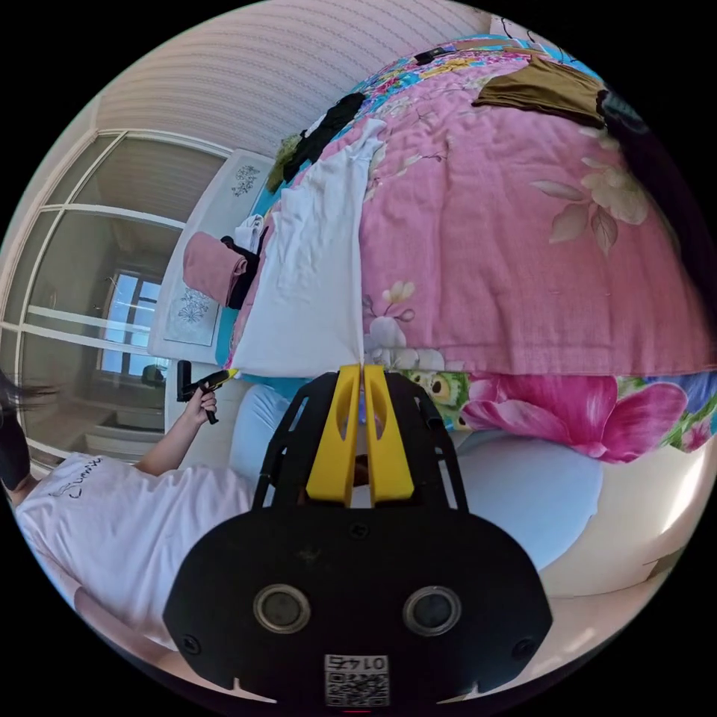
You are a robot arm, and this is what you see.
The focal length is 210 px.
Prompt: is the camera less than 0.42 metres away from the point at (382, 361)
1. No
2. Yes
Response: 2.

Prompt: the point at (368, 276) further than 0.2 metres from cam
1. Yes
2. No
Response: 1.

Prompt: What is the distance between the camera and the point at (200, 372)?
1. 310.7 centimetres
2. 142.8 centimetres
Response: 2.

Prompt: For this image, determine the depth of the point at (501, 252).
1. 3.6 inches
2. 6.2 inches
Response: 2.

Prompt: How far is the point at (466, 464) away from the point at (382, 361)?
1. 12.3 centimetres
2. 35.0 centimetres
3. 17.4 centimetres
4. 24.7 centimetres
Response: 3.

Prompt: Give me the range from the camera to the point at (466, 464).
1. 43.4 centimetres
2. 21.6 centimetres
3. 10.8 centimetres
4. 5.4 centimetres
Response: 2.

